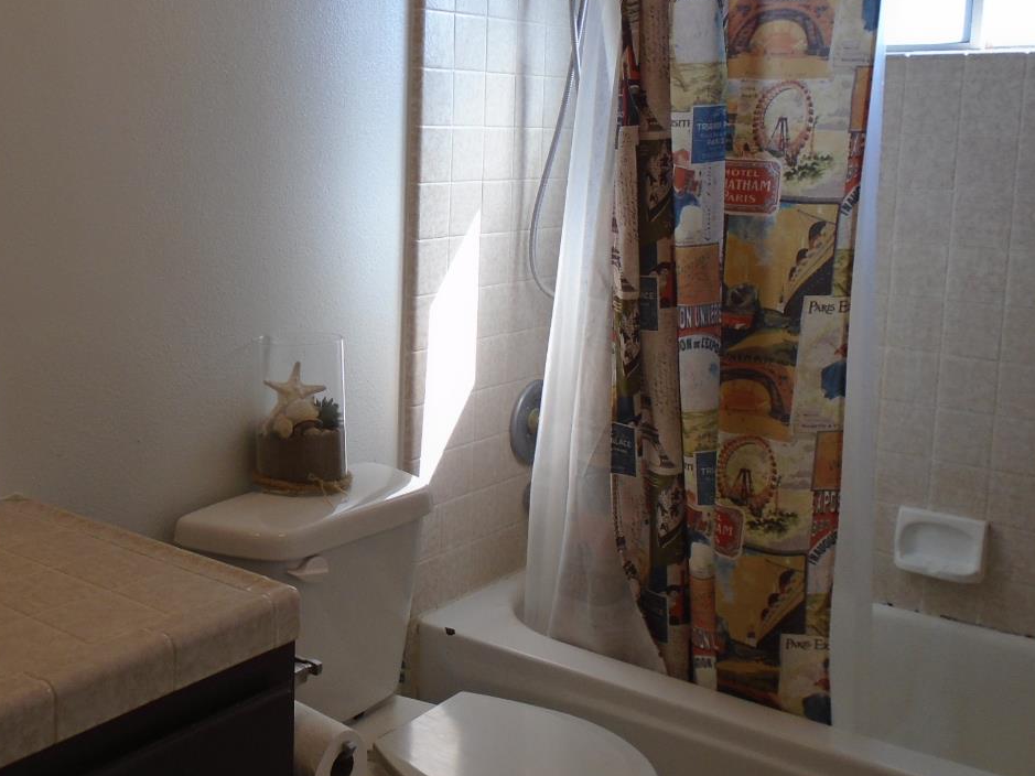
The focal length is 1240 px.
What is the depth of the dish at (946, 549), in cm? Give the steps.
Edges: (892, 537), (986, 555)
Actual size ≈ 19.7 cm
Apparent size = sqrt((986 - 892)^2 + (555 - 537)^2) = 96 px
Depth = focal length * actual size / apparent size = 1240 * 19.7 / 96 = 254.5 cm
